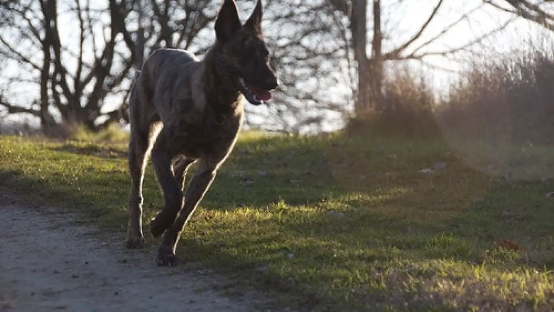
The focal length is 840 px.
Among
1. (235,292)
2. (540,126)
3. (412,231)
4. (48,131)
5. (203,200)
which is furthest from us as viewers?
(48,131)

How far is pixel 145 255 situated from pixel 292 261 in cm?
136

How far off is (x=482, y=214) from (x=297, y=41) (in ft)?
46.8

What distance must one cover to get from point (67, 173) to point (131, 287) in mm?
5621

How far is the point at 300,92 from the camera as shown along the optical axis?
76.3 feet

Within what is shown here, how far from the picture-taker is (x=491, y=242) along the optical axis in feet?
23.5

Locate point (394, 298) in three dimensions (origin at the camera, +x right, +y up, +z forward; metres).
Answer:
(0.67, -0.82, 4.80)

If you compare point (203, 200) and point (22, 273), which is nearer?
point (22, 273)

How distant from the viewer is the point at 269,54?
19.7 ft

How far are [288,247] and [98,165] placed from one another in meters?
6.35

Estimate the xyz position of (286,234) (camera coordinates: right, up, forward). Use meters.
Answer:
(0.08, -0.66, 7.03)

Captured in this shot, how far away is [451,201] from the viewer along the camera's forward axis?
9.56 metres

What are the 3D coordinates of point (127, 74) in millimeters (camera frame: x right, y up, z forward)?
(-4186, 2278, 23453)

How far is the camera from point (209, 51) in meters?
6.22

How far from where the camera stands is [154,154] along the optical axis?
6.21 meters

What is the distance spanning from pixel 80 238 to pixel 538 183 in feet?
19.6

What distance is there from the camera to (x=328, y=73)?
2228 cm

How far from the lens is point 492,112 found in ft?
48.5

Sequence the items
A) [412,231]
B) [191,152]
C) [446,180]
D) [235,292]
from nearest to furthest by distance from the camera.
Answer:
[235,292] < [191,152] < [412,231] < [446,180]

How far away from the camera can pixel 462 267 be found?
566 cm

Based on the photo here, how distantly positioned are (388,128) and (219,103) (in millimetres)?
9683

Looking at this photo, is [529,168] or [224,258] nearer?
[224,258]

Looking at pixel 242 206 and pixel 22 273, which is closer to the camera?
pixel 22 273
